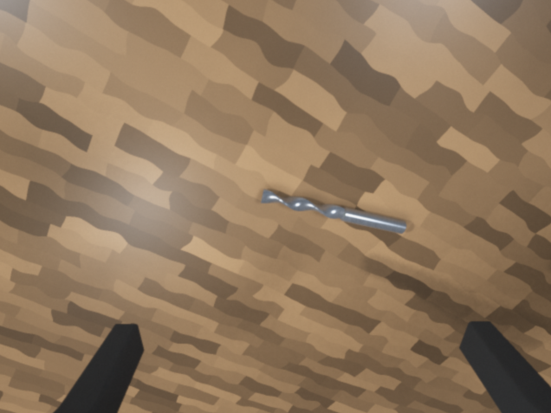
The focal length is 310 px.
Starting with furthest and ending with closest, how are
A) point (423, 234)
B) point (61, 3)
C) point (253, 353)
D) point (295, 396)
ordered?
point (295, 396) > point (253, 353) > point (423, 234) > point (61, 3)

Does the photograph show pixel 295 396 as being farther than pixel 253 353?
Yes

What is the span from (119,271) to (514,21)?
24.3 centimetres

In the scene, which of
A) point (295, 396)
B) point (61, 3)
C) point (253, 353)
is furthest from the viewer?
point (295, 396)

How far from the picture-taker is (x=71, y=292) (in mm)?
200

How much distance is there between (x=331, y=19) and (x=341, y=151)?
2.38 inches

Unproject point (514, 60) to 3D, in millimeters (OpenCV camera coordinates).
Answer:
(111, -68, 146)

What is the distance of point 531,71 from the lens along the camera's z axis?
148 millimetres

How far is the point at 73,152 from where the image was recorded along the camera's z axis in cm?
16.0

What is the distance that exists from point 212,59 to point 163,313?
161 millimetres

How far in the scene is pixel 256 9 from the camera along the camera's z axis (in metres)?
0.135

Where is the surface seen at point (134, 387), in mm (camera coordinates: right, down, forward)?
(-109, 140, 243)

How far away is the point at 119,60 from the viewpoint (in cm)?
14.2

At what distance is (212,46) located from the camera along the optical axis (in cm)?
14.0

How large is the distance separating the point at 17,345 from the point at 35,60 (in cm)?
19.6

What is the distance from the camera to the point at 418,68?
0.480 ft

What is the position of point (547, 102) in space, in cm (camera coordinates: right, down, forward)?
(13.5, -5.1, 15.4)

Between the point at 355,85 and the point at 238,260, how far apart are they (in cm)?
11.7

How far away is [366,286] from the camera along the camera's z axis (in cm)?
20.3

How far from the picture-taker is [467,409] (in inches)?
10.41

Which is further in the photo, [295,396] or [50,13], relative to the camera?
[295,396]

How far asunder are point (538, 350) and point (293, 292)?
194 millimetres
